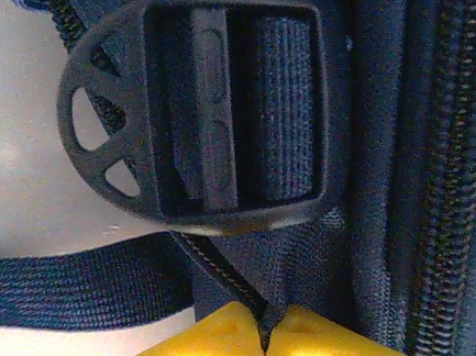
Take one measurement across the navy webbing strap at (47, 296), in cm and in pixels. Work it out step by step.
Actual span ≈ 2.0 cm
Opposite edges: (44, 258), (51, 329)
Apparent span = √((51 − 44)² + (329 − 258)²) = 71 px
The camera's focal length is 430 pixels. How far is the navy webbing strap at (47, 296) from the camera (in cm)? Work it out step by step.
Depth = focal length × actual span / apparent span = 430 × 2.0 / 71 = 12.1 cm
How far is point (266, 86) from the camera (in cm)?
6.7
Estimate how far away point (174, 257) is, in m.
0.129
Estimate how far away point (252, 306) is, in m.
0.089
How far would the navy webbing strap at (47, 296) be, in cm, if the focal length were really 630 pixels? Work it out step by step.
Depth = focal length × actual span / apparent span = 630 × 2.0 / 71 = 17.7 cm
